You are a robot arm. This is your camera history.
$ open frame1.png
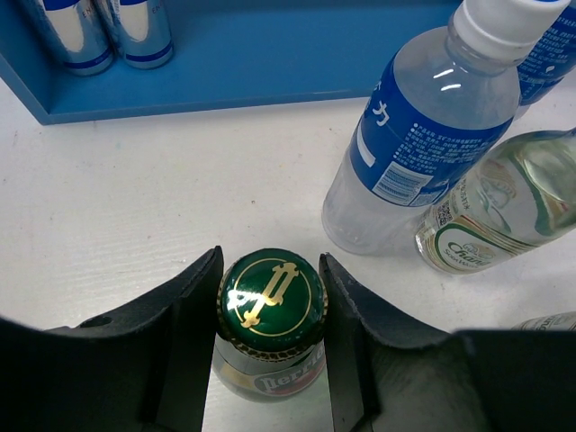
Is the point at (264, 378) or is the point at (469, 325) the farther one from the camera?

The point at (469, 325).

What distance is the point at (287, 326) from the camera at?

4.3 inches.

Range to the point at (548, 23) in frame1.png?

4.6 inches.

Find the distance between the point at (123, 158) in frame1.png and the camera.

12.0 inches.

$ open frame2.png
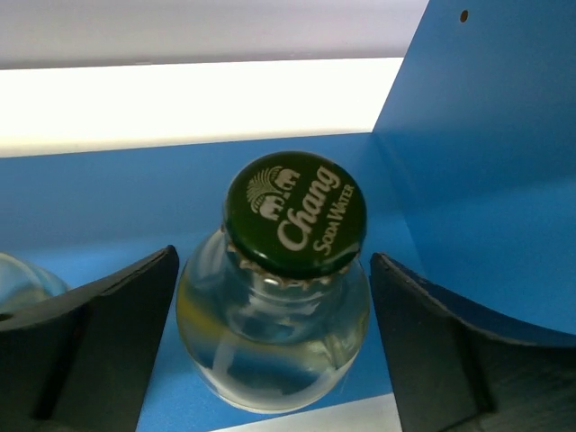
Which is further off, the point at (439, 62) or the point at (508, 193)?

The point at (439, 62).

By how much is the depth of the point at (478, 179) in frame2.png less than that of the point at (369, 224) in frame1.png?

2.0 inches.

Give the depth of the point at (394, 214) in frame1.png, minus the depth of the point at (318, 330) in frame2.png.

3.9 inches.

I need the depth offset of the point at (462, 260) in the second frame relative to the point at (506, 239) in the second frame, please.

1.3 inches.

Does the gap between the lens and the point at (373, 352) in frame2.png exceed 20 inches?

No.

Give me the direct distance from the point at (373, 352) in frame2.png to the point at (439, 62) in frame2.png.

7.1 inches.

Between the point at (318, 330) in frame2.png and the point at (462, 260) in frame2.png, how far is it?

5.2 inches.

